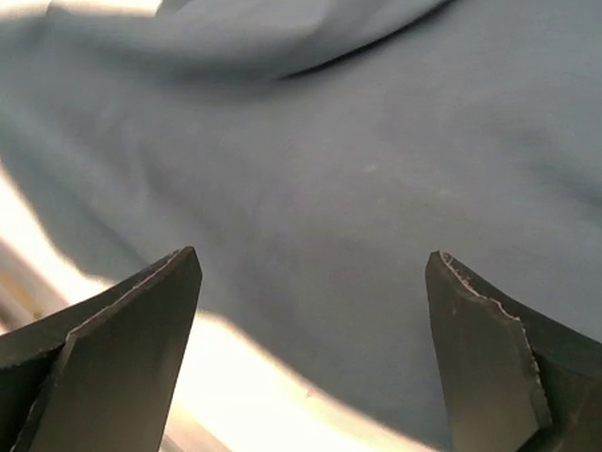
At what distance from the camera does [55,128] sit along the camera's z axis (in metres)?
0.329

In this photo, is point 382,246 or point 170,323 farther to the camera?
point 382,246

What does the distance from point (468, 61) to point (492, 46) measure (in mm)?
11

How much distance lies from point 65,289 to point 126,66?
0.136m

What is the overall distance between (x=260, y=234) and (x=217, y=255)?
0.027 metres

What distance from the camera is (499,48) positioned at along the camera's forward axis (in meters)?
0.209

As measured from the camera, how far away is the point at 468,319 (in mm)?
107

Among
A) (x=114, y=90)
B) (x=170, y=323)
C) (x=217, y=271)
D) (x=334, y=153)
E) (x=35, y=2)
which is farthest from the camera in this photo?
(x=35, y=2)

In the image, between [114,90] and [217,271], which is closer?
[217,271]

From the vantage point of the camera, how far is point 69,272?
32.3cm

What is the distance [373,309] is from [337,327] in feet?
0.061

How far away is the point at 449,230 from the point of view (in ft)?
0.675

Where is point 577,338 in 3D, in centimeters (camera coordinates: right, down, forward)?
(4.7, 1.9, 8.6)

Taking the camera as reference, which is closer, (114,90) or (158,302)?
(158,302)

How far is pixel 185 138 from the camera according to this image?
0.292 meters

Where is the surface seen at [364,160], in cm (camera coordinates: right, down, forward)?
(2.8, -2.9, 23.2)

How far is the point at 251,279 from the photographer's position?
252mm

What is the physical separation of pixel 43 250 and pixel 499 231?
277 millimetres

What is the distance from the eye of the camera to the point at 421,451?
0.643 feet

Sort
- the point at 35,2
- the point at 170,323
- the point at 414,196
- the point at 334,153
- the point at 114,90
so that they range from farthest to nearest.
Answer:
the point at 35,2 > the point at 114,90 > the point at 334,153 > the point at 414,196 > the point at 170,323

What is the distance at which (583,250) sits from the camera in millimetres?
179

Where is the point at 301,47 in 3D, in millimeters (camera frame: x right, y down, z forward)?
(0, -87, 254)

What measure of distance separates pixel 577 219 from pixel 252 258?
0.467ft
